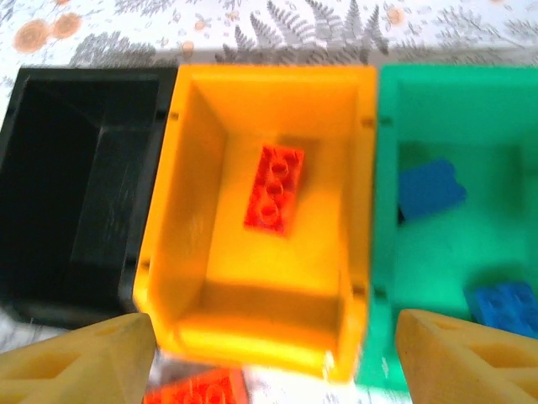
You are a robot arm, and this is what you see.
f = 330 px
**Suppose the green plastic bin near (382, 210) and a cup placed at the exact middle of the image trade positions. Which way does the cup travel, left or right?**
right

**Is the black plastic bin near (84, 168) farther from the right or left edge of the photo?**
right

